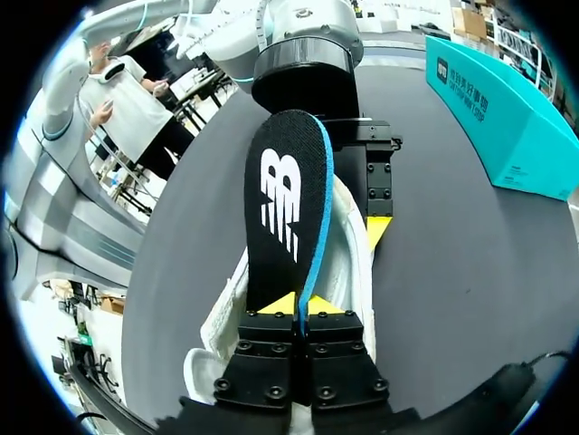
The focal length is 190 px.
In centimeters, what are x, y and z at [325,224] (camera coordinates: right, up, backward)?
(1.1, 0.0, -8.9)

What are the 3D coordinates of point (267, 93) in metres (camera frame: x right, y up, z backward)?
(-0.022, 0.081, -0.098)

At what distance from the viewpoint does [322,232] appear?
0.296ft

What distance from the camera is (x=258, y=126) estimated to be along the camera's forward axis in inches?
14.30

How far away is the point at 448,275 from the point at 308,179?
171 millimetres

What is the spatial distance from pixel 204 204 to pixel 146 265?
186 mm

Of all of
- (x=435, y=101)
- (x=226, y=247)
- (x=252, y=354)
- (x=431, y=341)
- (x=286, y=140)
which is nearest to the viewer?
(x=252, y=354)

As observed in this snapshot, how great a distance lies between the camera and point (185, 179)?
358 millimetres

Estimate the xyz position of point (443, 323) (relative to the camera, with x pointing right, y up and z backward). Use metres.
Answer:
(0.136, -0.096, -0.126)

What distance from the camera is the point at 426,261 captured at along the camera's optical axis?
16.0cm

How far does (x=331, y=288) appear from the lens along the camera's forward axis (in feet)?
0.405

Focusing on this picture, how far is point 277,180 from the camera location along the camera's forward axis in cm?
10.4

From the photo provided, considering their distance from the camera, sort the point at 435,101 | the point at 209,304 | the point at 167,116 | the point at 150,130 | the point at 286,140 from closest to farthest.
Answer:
the point at 286,140 < the point at 209,304 < the point at 435,101 < the point at 150,130 < the point at 167,116

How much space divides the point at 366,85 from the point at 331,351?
0.489m

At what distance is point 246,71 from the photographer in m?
0.206

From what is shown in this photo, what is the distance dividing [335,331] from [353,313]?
0.60 inches

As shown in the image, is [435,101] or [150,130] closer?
[435,101]

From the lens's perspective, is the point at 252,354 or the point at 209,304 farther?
the point at 209,304

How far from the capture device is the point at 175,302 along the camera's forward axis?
0.220 meters

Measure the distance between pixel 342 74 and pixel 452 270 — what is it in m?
0.196

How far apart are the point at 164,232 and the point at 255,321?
33.3 centimetres

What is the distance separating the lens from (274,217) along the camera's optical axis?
4.26 inches

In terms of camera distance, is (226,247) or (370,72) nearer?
(226,247)
